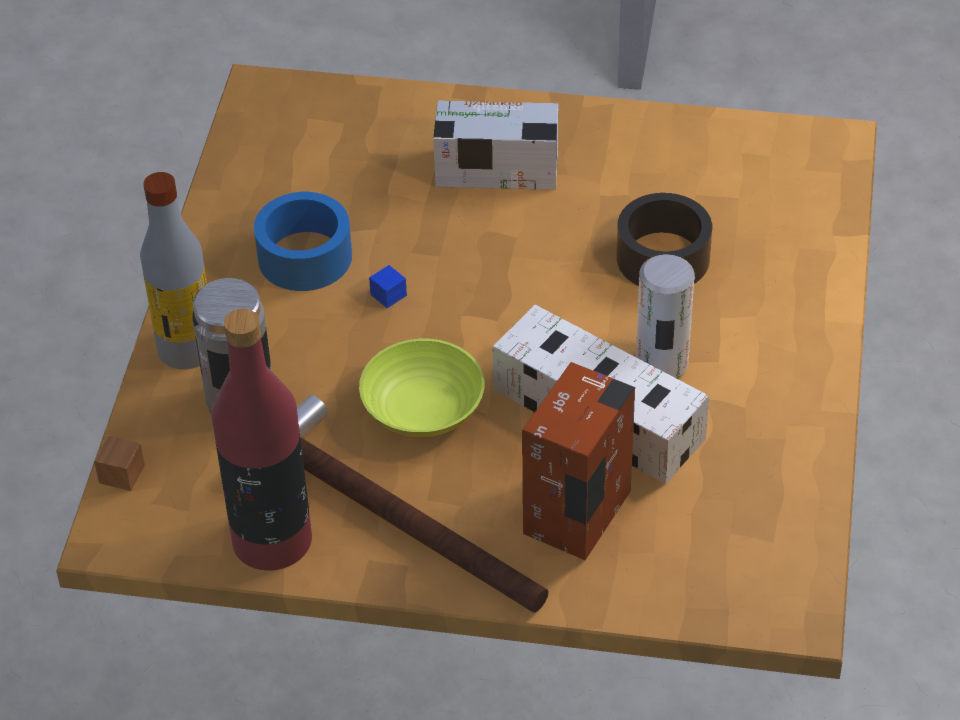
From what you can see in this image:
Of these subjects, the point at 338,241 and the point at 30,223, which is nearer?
the point at 338,241

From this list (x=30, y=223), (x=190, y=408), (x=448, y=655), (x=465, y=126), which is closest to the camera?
(x=190, y=408)

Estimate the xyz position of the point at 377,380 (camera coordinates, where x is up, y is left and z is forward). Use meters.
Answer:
(-0.020, 0.102, 2.314)

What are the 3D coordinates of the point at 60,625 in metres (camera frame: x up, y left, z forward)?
(-0.374, 0.591, 3.274)

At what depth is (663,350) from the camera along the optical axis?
2290 millimetres

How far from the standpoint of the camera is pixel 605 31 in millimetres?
4121

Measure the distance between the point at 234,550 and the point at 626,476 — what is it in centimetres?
37.7

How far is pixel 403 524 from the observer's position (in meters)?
2.189

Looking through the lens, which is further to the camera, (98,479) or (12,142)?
(12,142)

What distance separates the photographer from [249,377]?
2.012 metres

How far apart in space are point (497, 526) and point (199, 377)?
1.173ft

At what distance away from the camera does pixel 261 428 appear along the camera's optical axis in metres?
2.037

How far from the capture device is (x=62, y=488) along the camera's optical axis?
11.293 feet

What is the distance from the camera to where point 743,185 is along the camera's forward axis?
2.517 meters

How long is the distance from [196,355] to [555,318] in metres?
0.365

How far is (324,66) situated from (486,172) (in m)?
1.623

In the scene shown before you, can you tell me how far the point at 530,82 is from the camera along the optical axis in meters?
4.033
